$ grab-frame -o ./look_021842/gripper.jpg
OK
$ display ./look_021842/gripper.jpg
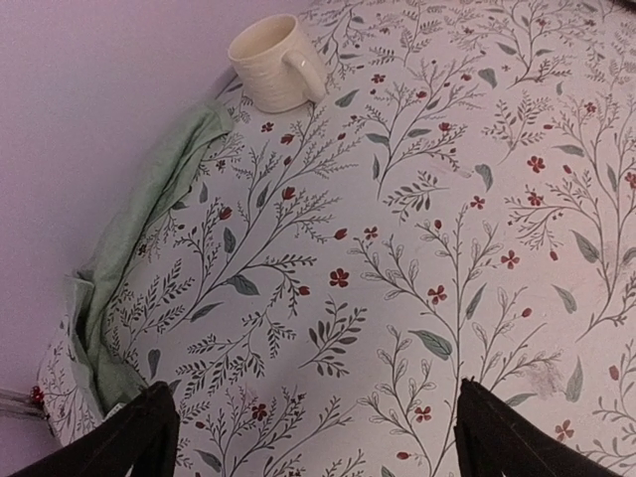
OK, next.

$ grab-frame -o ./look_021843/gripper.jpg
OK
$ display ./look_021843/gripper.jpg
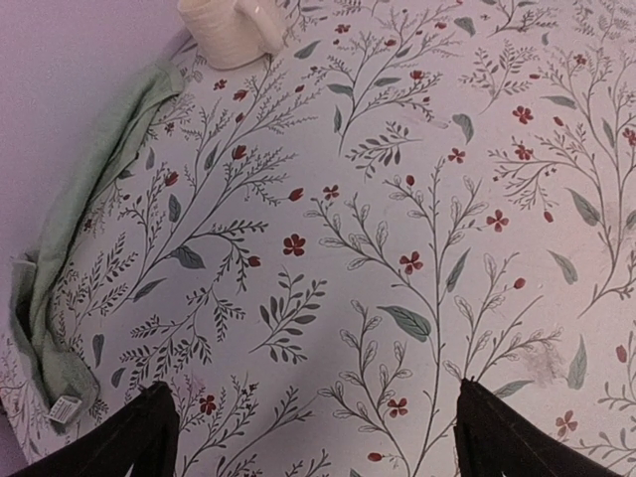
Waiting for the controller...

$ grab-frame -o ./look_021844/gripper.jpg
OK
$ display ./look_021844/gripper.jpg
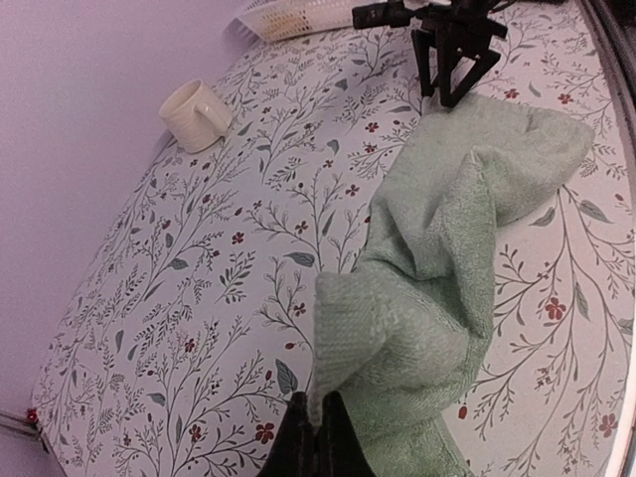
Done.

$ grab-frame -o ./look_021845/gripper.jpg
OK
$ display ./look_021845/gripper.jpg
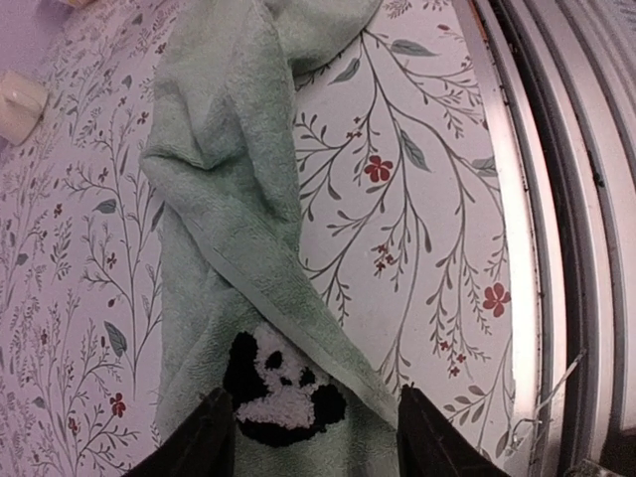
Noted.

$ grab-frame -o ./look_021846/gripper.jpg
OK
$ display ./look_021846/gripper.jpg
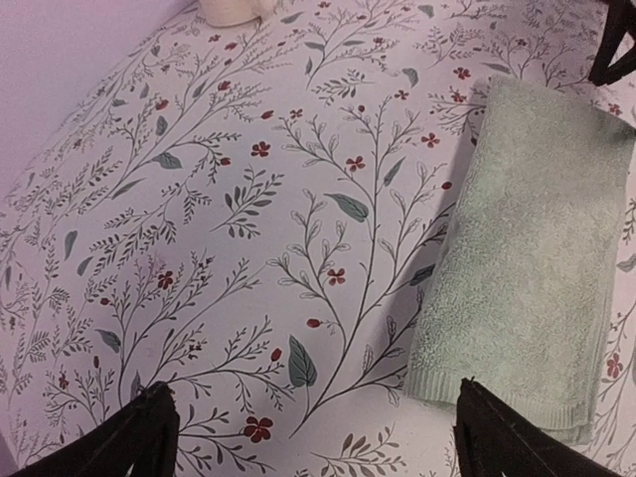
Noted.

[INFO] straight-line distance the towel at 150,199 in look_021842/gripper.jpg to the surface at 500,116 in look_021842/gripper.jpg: 0.39 m
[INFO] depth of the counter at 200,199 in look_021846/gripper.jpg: 0.26 m
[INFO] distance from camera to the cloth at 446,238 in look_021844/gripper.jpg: 0.21 m
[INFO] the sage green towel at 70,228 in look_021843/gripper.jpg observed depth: 0.30 m
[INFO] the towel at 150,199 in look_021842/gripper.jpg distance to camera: 0.37 m
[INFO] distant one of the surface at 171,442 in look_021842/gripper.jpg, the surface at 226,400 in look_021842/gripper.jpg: the surface at 226,400 in look_021842/gripper.jpg
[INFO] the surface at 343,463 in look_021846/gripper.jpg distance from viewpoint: 0.17 m
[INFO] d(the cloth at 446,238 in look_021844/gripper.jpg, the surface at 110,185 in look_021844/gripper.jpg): 0.55 m
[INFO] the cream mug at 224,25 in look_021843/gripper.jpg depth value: 0.28 m
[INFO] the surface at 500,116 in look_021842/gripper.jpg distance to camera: 0.28 m
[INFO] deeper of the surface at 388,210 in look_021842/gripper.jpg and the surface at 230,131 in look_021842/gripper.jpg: the surface at 230,131 in look_021842/gripper.jpg
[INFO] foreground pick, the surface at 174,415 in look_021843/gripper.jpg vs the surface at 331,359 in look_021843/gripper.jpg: the surface at 174,415 in look_021843/gripper.jpg
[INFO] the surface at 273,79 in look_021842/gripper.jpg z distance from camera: 0.34 m
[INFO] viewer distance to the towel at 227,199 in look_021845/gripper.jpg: 0.18 m
